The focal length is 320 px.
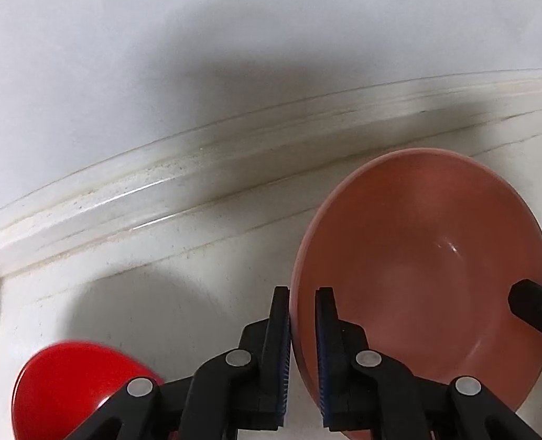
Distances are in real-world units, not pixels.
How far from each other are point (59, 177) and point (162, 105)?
74mm

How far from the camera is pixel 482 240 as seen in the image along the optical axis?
13.0 cm

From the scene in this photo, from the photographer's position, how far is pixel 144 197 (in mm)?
180

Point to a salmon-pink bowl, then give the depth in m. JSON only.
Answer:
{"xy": [418, 273], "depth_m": 0.139}

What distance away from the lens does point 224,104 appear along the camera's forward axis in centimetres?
15.4

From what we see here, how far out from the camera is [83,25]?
8.4 centimetres

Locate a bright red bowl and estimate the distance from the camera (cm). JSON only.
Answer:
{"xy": [66, 388], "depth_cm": 12.8}

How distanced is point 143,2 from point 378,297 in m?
0.15

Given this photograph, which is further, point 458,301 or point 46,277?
point 46,277

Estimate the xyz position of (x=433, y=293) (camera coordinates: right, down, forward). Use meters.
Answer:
(0.077, 0.036, 0.138)

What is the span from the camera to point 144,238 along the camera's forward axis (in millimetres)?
203

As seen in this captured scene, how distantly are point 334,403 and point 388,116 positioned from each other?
0.592 feet

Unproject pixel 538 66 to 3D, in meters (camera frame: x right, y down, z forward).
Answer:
(0.251, -0.148, 0.202)

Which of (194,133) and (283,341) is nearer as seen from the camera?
(283,341)

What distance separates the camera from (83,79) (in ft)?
0.35

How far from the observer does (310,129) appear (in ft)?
0.61

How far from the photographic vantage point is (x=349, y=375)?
0.07 m

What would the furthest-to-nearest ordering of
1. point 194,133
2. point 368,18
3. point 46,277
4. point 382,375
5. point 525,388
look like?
point 46,277, point 194,133, point 368,18, point 525,388, point 382,375

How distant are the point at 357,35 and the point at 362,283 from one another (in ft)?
0.39
